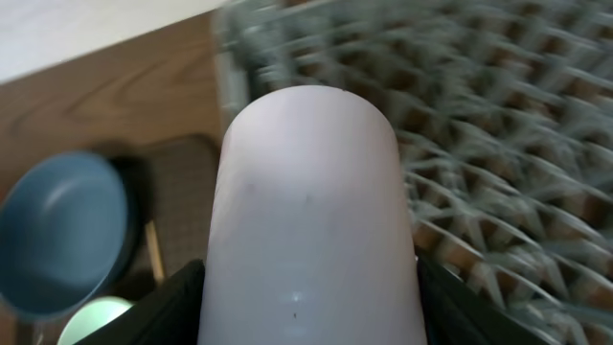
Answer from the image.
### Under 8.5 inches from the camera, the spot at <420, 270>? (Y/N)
Y

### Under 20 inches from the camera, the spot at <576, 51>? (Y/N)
Y

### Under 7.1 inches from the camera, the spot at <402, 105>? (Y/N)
N

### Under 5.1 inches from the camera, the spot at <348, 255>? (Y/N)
Y

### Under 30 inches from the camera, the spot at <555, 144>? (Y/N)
Y

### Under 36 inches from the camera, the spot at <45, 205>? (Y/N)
Y

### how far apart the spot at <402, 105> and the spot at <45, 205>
19.7 inches

